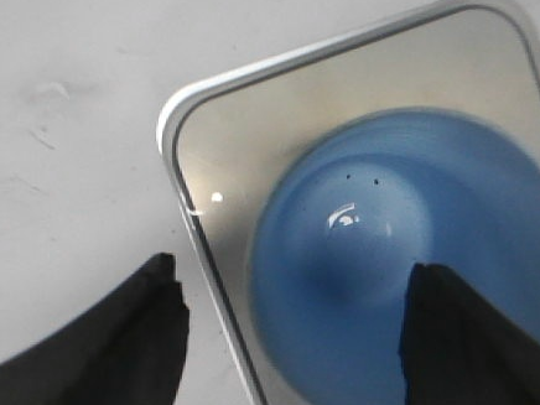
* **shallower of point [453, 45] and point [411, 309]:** point [411, 309]
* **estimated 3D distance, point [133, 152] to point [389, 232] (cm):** 10.7
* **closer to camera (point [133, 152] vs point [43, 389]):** point [43, 389]
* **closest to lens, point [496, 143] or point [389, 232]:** point [496, 143]
